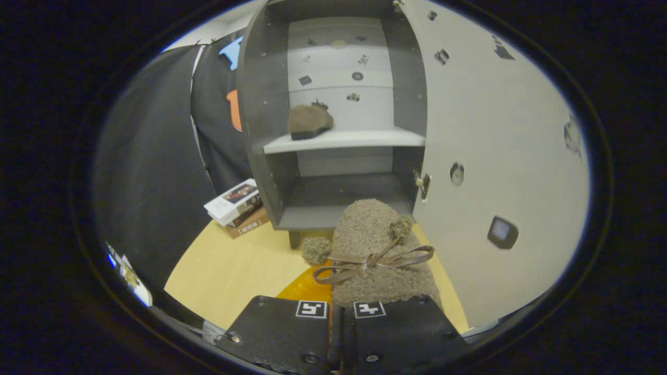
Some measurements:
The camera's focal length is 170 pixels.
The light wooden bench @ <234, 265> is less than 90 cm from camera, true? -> yes
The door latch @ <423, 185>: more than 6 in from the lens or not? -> yes
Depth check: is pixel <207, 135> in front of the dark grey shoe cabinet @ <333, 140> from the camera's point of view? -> no
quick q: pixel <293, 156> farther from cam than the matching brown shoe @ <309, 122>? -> yes
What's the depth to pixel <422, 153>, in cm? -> Estimated at 33.1 cm.
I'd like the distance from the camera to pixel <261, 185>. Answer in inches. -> I'd estimate 13.0 in.
